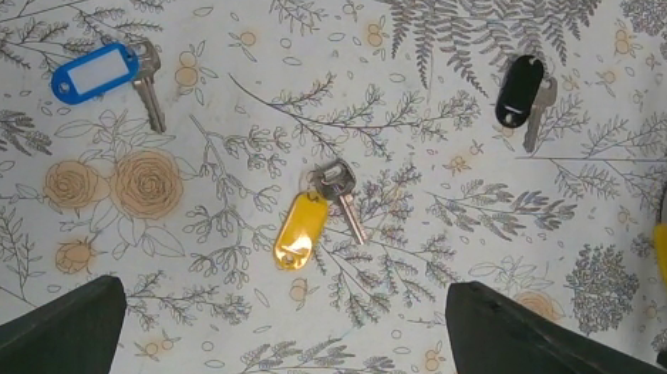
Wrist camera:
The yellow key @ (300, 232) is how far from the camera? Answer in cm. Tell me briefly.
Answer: Along the camera's viewing axis, the yellow key @ (300, 232) is 32.7cm out.
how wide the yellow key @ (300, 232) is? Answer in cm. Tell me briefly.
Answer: In reality, the yellow key @ (300, 232) is 2.1cm wide.
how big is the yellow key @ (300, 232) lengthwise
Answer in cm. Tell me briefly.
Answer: The estimated length of the yellow key @ (300, 232) is 4.7cm.
